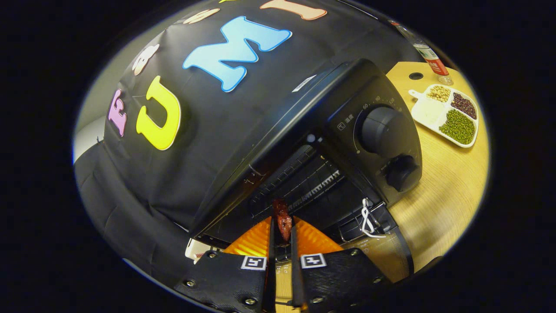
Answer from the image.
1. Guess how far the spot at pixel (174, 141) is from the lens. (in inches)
17.7 in
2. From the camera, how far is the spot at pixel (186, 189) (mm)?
556 mm
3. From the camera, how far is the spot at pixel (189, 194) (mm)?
570 mm
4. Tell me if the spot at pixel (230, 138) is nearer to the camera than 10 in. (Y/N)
N
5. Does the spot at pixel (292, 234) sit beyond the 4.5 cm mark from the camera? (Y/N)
Y
